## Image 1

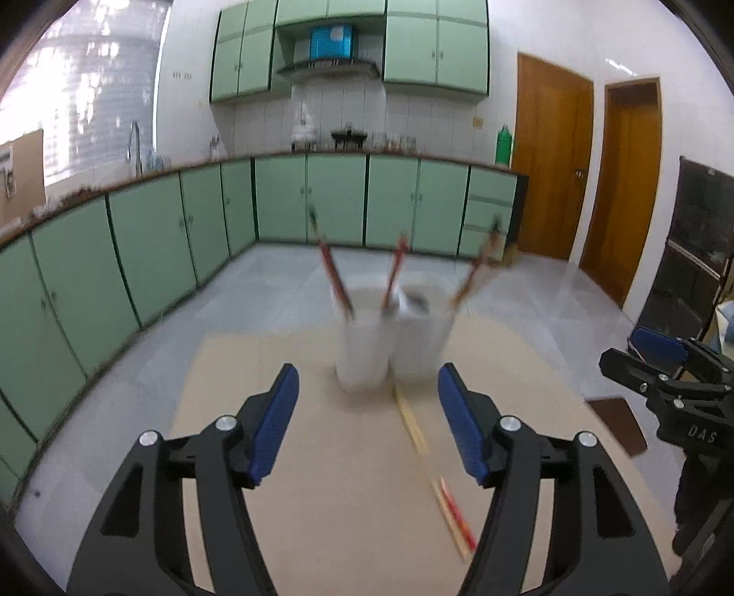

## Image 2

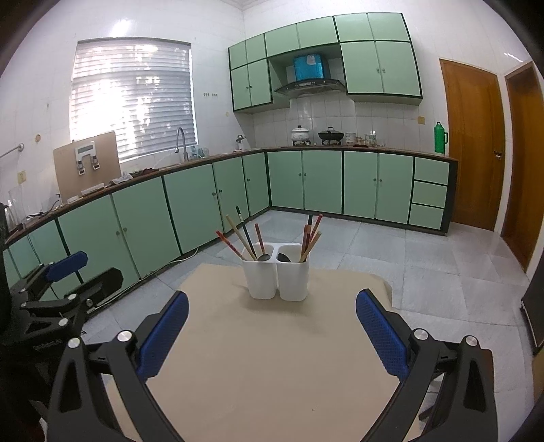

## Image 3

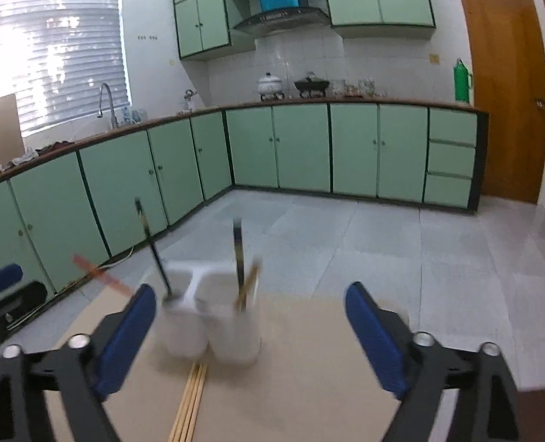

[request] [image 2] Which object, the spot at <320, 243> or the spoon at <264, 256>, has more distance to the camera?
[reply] The spot at <320, 243>
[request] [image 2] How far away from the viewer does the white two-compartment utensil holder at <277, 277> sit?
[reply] 0.47 m
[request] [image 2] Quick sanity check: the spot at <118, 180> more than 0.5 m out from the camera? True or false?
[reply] True
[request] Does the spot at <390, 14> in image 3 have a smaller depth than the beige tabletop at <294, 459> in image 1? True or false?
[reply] False
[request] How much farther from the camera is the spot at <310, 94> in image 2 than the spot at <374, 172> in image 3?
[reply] 0.33 m
